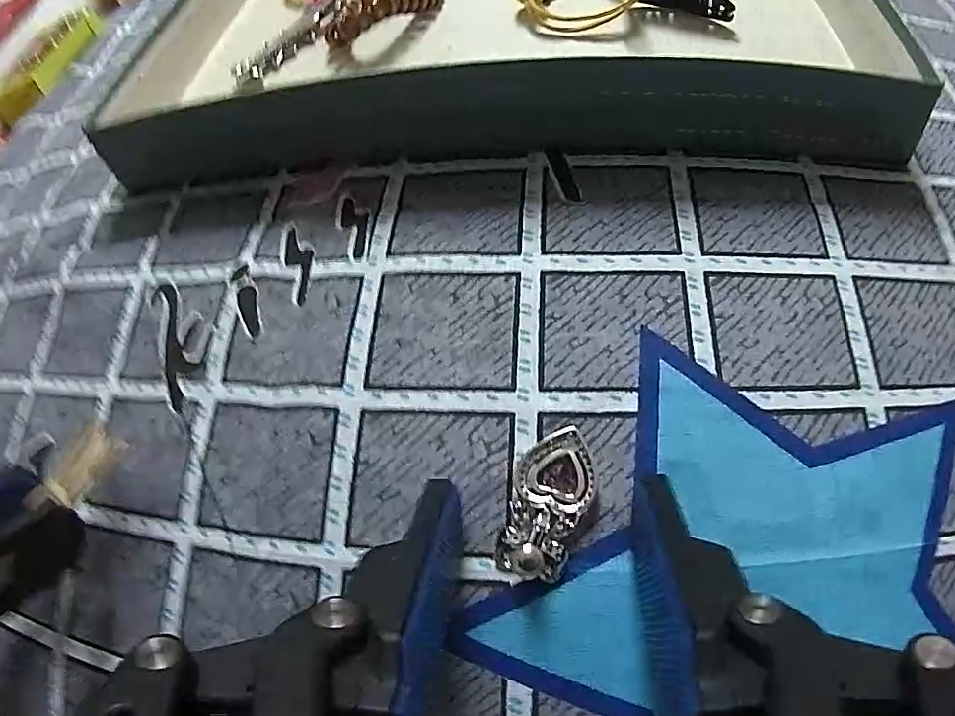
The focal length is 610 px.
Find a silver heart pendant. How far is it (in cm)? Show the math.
Position in the image: (548, 512)
Endpoints: (510, 493), (590, 512)
Size in the image = √((590 - 510)² + (512 - 493)²) = 82 px
Actual size ≈ 1.8 cm
Distance from the camera = focal length × actual size / size in the image = 610 × 1.8 / 82 = 13.4 cm
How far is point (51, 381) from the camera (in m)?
0.154
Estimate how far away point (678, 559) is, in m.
0.095
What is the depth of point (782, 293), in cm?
15.2
